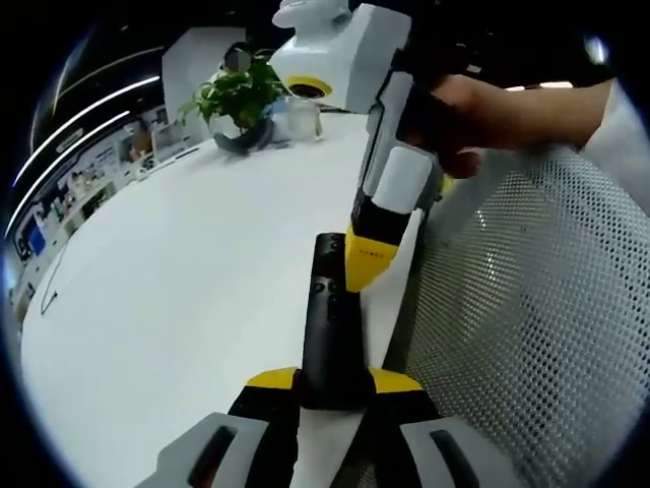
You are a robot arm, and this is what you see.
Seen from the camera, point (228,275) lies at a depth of 18.4 cm.
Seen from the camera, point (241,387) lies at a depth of 11.2 cm.
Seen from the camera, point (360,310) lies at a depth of 14.1 cm.
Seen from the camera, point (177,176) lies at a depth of 45.3 cm.
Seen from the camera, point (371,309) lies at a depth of 15.7 cm.
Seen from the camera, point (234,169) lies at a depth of 40.6 cm.
